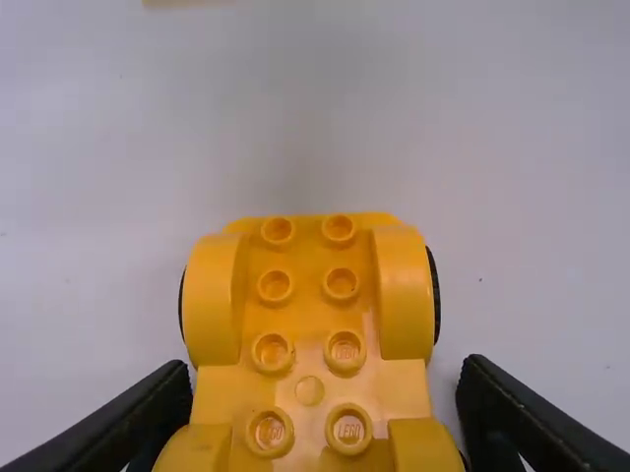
How far is the car located at (307, 329) from where the picture was taken, in millimetres?
81 mm.

The surface at (146, 265) or the surface at (14, 133): which one is nearer the camera?
The surface at (146, 265).

The surface at (588, 234) or the surface at (527, 399), farther from camera?
The surface at (588, 234).

At what distance from the camera does the surface at (100, 199) appear, in millimetres?
141 mm.

Give an estimate of the distance between the surface at (308, 121) and the car located at (307, 329). Answer in millimetres.
103 mm.

How far does the surface at (508, 359) lie from the point of view of this shot, in millimetres?
103 mm.

What is the direct line distance between the surface at (527, 399) and the surface at (508, 359), in millimetres?
37 mm.

Judge whether the surface at (308, 121) lies more than 69 mm away from the camera.
Yes.

